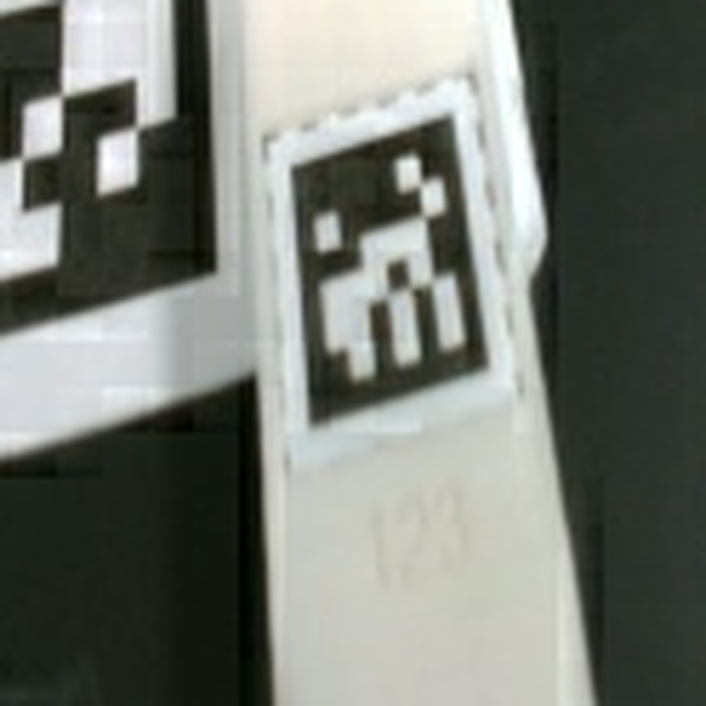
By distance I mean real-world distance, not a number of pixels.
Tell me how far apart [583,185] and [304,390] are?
60mm

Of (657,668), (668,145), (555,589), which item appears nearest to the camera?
(555,589)

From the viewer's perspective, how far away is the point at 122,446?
0.443ft

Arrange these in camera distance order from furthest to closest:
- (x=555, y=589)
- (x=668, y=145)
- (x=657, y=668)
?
(x=668, y=145) > (x=657, y=668) > (x=555, y=589)

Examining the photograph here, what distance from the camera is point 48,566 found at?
13.2 centimetres

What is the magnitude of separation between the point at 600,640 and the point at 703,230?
40 mm

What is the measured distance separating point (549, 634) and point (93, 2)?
0.110m

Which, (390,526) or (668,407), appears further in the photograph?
(668,407)

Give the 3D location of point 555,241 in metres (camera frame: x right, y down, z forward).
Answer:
(0.031, -0.009, 0.134)

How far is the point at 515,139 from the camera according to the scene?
0.138 meters

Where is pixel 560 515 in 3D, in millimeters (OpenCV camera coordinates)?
(21, 9, 88)

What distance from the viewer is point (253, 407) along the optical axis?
0.134m

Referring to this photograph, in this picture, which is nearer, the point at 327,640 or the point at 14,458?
the point at 327,640

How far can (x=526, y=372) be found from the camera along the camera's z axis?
0.304 ft

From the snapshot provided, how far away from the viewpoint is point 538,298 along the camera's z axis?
13.2 cm

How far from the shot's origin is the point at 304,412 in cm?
9.5

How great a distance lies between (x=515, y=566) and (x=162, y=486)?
6.2 cm

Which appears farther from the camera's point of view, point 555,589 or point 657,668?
point 657,668

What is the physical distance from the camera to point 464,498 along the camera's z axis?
0.090 m

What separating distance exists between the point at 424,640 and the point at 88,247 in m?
0.080

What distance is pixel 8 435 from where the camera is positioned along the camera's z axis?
0.138 metres

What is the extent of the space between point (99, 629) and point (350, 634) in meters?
0.053

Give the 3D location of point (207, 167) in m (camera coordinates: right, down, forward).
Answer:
(-0.023, -0.017, 0.147)
